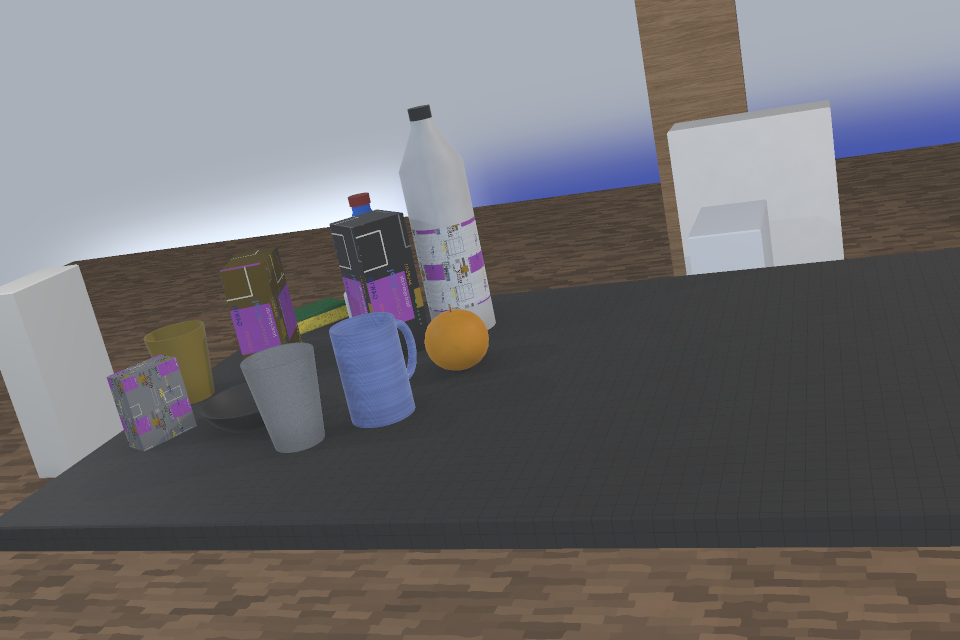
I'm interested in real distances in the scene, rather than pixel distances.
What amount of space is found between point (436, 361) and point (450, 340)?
38 millimetres

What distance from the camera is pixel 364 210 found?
4.463 ft

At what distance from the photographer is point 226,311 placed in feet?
15.600

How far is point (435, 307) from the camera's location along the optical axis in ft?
4.423

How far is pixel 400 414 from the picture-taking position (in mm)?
1103

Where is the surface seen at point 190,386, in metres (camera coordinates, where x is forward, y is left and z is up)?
(1.297, 0.381, -0.087)

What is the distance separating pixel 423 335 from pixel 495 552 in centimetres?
95.5

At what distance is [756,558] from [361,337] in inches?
46.36

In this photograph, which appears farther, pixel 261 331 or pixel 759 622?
pixel 759 622

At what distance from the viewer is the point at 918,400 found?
2.960 ft

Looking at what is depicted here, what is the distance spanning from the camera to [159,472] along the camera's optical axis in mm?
1099

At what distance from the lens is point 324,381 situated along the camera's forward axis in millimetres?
1286

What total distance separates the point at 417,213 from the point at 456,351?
0.731ft

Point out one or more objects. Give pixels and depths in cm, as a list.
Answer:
- box (380, 270): 127.8 cm

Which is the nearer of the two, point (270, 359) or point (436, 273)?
point (270, 359)

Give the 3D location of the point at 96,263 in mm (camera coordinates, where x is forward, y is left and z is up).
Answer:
(6872, 2674, 394)

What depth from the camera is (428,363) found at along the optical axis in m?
1.273

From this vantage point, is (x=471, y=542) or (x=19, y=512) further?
(x=19, y=512)
